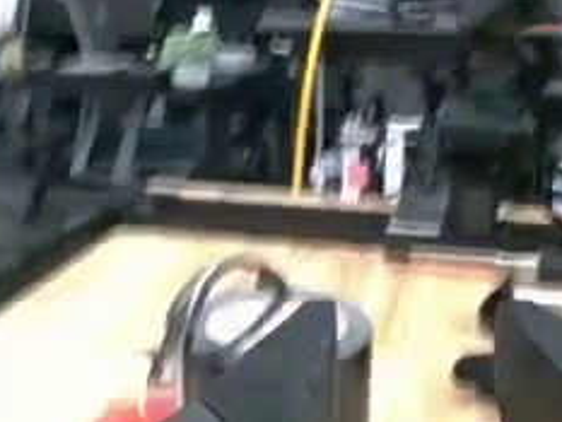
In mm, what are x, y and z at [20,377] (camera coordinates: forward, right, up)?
(528, -171, -110)

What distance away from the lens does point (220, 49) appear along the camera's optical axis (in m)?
2.174

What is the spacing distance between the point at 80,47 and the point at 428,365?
2.672 metres

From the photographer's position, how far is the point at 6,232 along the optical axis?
3438mm

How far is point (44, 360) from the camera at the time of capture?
0.550 metres

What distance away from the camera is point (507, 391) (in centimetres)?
9.6

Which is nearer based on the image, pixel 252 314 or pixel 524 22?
pixel 252 314

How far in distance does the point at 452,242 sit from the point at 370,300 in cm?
13.5

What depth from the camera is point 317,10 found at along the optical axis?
1.204 metres

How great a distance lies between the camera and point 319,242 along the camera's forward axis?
2.582 ft

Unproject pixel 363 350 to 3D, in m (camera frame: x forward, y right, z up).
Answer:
(0.410, 0.044, -0.074)

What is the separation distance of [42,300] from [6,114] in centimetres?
313.9

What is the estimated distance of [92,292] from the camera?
664 mm

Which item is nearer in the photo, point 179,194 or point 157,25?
point 179,194

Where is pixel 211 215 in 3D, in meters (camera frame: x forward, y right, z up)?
(0.823, -0.071, -0.005)

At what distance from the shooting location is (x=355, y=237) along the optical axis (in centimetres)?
77.3

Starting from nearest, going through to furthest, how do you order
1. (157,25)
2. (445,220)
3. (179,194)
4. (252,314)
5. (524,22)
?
1. (252,314)
2. (524,22)
3. (445,220)
4. (179,194)
5. (157,25)

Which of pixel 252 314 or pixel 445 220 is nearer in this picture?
pixel 252 314

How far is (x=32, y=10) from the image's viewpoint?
3.663m

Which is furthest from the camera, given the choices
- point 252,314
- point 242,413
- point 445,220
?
point 445,220

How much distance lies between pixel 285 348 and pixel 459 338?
0.513 meters

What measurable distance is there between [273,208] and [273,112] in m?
1.707

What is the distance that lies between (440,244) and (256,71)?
165.9 cm
